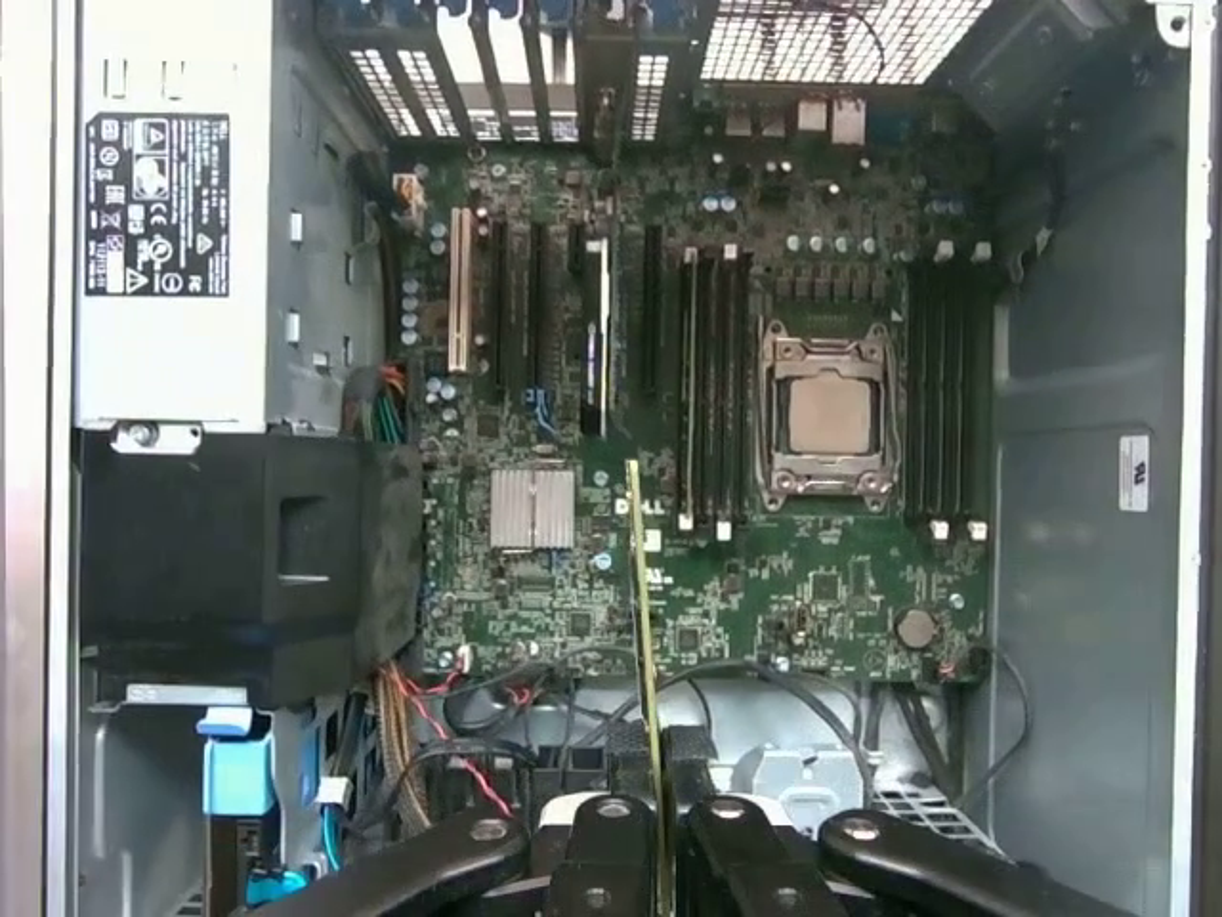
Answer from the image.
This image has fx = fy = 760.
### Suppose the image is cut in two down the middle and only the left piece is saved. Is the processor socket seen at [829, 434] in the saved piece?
no

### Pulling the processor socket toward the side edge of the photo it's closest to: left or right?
right

